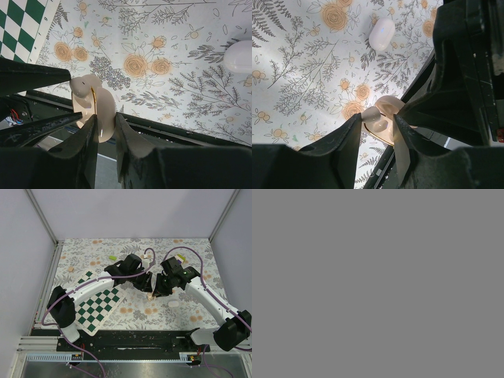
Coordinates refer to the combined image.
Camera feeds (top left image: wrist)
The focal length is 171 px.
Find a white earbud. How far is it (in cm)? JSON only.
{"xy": [81, 83], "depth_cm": 14.0}
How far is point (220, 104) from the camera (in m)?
0.264
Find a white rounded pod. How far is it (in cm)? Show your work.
Location: (250, 57)
Endpoints: (247, 40), (247, 73)
Size in the image = 73 − 40 = 33 px
Physical size ≈ 4.0 cm
Depth = focal length × physical size / size in the image = 171 × 4.0 / 33 = 20.7 cm
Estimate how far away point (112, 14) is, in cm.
25.8
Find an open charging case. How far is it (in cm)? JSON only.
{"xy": [104, 110], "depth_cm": 13.2}
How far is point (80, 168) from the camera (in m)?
0.076
